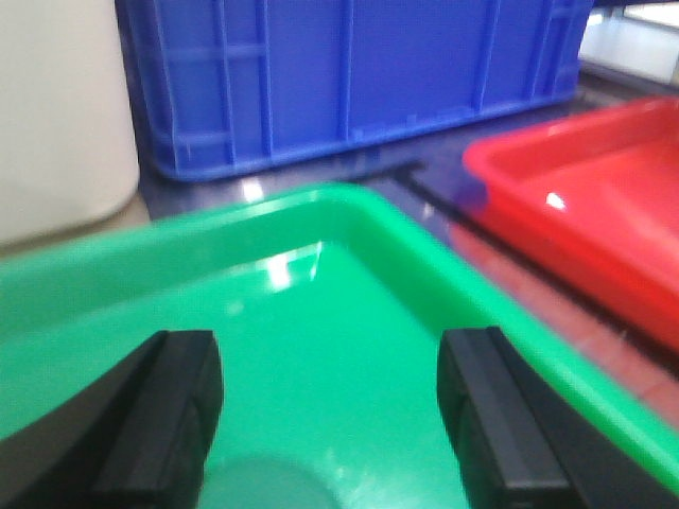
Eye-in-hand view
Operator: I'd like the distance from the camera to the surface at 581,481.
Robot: ~6.8 cm.
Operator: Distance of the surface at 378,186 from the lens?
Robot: ~37.7 cm.
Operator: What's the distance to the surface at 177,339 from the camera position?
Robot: ~11.0 cm.
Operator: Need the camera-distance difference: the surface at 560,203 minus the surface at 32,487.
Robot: ~29.5 cm.
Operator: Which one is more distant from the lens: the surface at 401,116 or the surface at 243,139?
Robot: The surface at 401,116.
